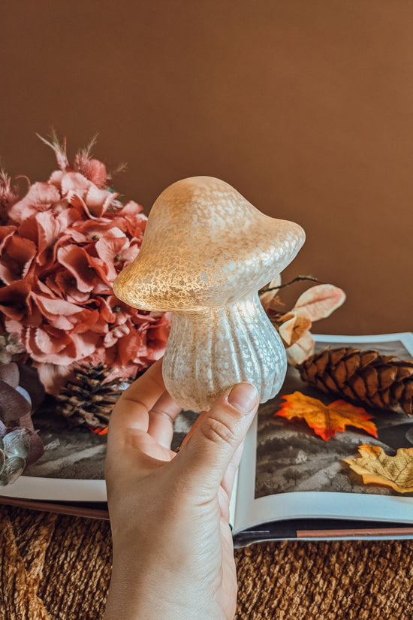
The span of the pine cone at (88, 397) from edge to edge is 2 in.
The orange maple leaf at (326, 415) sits 19 in from the camera.
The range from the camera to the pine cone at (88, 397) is 19 in.
